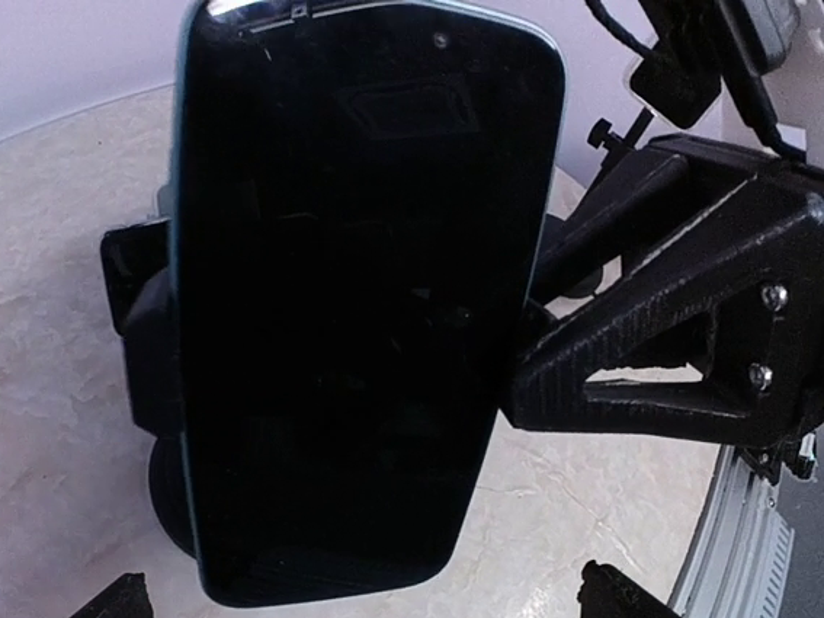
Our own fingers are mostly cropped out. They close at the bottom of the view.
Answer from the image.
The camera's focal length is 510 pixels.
The phone seen at (364,153): offset from the fingertips, in the hand frame? Answer in centimeters. Round it.
left: 0, up: 8 and forward: 3
